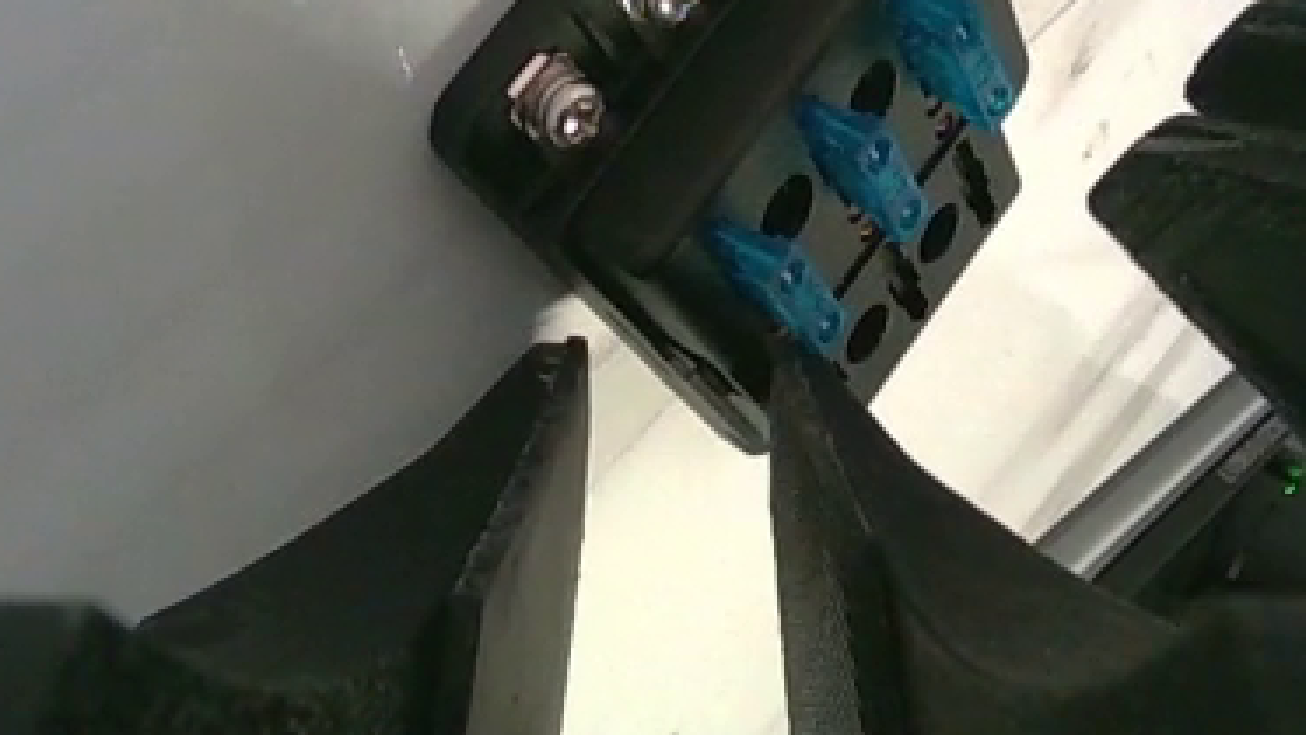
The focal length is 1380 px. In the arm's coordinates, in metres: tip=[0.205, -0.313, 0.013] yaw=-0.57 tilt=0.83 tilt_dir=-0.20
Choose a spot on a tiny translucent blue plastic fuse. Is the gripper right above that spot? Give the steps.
Tiny translucent blue plastic fuse: at (772, 271)
Going straight down, the gripper lands at: (618, 356)
Gap right in the picture ≈ 0.003 m
Gap up in the picture ≈ 0.020 m
Picture right, in the arm's axes = (cos(yaw), sin(yaw)) = (cos(-0.57), sin(-0.57)) = (0.842, -0.540)
Picture up, in the arm's axes = (-sin(yaw), cos(yaw)) = (0.540, 0.842)
Move = gap right × picture right + gap up × picture up = 0.003 × (0.842, -0.540) + 0.020 × (0.540, 0.842) = (0.013, 0.015) m
Target = tip + move = (0.205, -0.313) + (0.013, 0.015) = (0.218, -0.298) m
Distance to move = √(0.013² + 0.015²) = 0.01985 m
Lined up (within 0.02 m)? 0.01985 < 0.02, so yes
